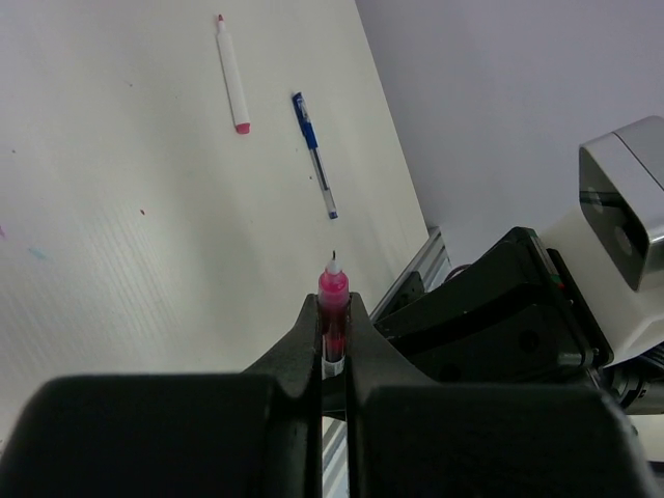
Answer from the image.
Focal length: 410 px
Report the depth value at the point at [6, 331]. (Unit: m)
Approximately 0.196 meters.
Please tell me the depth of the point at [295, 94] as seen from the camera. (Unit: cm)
The point at [295, 94] sits about 46.5 centimeters away.
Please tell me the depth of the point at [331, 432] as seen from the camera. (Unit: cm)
Approximately 39.5 centimeters.
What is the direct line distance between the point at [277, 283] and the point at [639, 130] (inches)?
The distance is about 11.9 inches.
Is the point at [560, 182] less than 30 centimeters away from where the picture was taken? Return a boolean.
False
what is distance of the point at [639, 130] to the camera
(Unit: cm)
The point at [639, 130] sits about 12.1 centimeters away.
